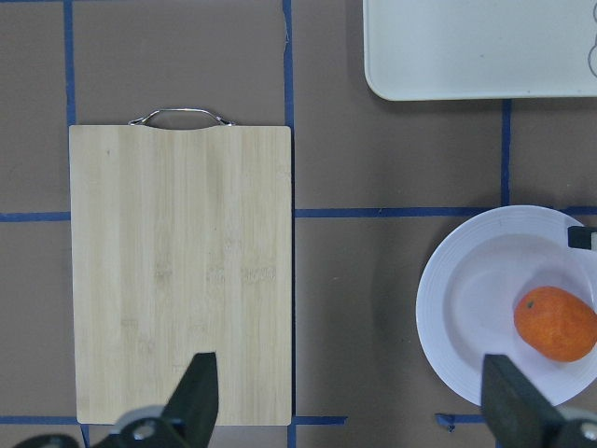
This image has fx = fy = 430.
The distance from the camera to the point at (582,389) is 18.3 inches.
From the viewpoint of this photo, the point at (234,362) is 19.2 inches away.
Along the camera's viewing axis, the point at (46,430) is 19.8 inches out.
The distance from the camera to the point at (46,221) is 19.2 inches.
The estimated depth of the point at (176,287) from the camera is 19.0 inches.
